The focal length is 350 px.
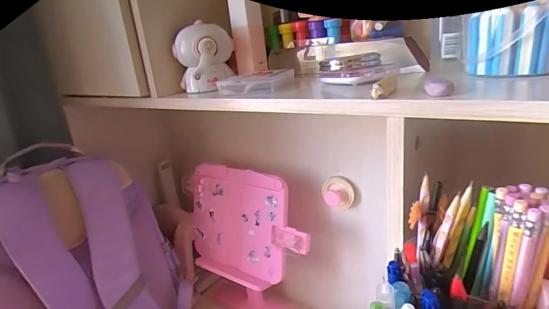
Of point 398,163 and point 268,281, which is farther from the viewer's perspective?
point 268,281

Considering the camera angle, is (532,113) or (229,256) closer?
(532,113)

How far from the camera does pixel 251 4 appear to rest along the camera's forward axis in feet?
1.607

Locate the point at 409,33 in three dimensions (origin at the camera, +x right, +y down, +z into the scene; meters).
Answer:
(0.174, -0.157, 0.454)

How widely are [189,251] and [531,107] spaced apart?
68.5 cm

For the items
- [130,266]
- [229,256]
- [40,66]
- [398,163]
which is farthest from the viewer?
[40,66]

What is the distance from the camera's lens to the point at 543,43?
31.2cm

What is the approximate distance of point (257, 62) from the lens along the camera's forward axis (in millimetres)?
511

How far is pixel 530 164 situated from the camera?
43.5cm

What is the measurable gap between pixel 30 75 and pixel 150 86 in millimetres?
413

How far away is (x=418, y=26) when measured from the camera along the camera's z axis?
0.451 meters

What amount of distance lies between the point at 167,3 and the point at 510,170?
513mm

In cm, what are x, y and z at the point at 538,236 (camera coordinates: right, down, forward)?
(16.6, 5.2, 22.2)

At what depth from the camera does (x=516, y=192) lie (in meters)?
0.238

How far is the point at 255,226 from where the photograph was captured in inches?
24.49

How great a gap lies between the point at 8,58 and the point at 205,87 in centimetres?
44.3

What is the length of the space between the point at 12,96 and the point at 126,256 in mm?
367

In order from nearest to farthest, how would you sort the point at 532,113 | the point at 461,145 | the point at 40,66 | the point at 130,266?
the point at 532,113 < the point at 461,145 < the point at 130,266 < the point at 40,66

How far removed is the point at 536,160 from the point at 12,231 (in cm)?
71.1

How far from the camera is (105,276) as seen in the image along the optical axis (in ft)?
1.868

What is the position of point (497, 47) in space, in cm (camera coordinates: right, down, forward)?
(21.0, -10.1, 33.0)

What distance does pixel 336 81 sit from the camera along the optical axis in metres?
0.399

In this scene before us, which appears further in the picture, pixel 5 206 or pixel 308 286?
pixel 308 286
